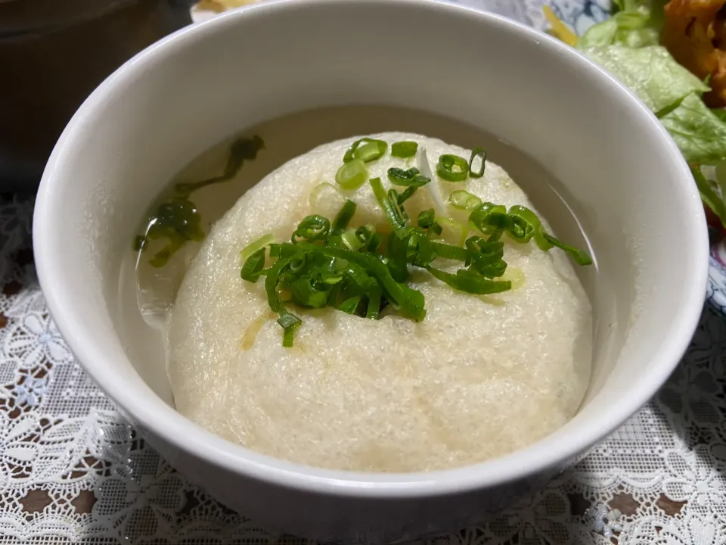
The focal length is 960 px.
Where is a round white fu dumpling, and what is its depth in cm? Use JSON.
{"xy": [380, 360], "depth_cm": 14.7}
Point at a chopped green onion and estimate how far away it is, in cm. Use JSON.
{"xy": [384, 278], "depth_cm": 15.5}
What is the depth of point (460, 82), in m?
0.184
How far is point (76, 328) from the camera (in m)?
0.130
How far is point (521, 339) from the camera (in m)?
0.153
